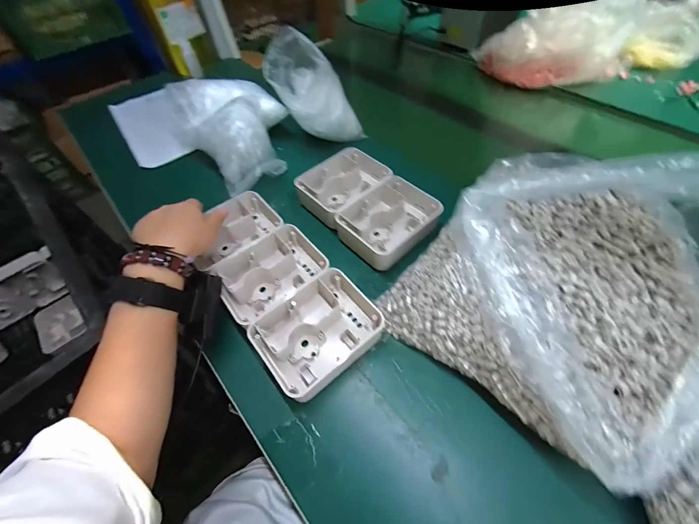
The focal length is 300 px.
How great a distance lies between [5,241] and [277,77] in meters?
0.87

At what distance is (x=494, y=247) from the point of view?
0.27 metres

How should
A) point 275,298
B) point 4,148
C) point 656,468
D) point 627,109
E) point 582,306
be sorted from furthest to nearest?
point 627,109 → point 4,148 → point 275,298 → point 582,306 → point 656,468

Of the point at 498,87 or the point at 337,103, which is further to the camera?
the point at 498,87

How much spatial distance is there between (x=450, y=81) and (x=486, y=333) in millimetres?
753

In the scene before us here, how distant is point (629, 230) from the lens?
310mm

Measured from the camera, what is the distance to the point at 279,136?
580mm

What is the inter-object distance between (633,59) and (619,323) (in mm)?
730

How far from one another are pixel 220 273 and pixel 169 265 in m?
0.09

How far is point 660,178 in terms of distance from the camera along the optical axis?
0.856ft

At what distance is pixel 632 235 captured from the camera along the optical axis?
30.8cm

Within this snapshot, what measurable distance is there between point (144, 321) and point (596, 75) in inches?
34.71

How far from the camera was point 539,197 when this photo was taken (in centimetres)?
26.9

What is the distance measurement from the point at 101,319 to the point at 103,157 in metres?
0.42

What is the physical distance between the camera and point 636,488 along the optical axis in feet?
0.69

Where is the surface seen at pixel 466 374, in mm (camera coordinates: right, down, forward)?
(120, 116, 309)

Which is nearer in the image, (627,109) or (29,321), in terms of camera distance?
(627,109)

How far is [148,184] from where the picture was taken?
0.58 m

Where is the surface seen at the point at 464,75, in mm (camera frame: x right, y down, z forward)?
(293, -477, 764)

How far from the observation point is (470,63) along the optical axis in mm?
750

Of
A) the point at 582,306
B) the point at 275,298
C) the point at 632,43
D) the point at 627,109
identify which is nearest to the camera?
the point at 582,306

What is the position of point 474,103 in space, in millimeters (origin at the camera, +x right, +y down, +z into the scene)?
(320, -406, 766)

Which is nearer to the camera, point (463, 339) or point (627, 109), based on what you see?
point (463, 339)
